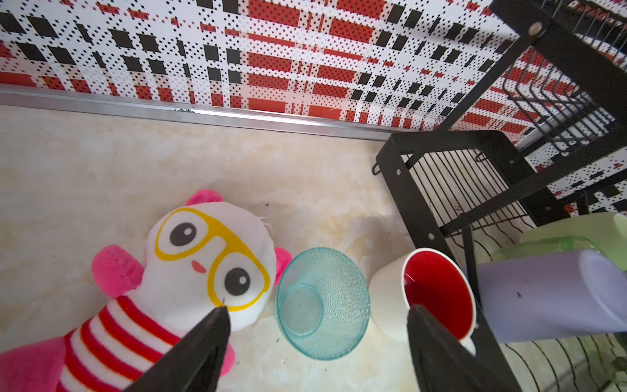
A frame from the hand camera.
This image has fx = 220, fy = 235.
Query: So which is further, the point at (333, 104) or the teal cup @ (322, 302)? Format: JSON
Result: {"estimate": "point at (333, 104)"}
Query: Along the viewing direction, how far away is the point at (376, 31) (inches)? Roughly is fine. Format: JSON
Result: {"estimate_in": 13}
Query: Which one is less deep in the scene, the point at (307, 116) or the point at (125, 24)? Format: JSON
Result: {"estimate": "point at (125, 24)"}
Query: Measure the teal cup @ (322, 302) to the point at (73, 20), straight line. Report lengths in inches. Roughly is fine. Format: JSON
Result: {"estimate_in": 17}
Query: Looking at this photo, what's the depth of the point at (73, 20) (inches)? Roughly is fine. Format: JSON
Result: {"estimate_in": 11}
Query: Quick one: depth of the point at (142, 50) (inches)? Roughly is fine. Format: JSON
Result: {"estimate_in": 12}
Query: Camera distance of the point at (131, 44) (inches)? Roughly is fine. Format: JSON
Result: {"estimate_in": 12}
Query: distance the point at (307, 116) and the point at (142, 50)
Report lengths in inches. Roughly is fine. Format: JSON
Result: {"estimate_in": 11}
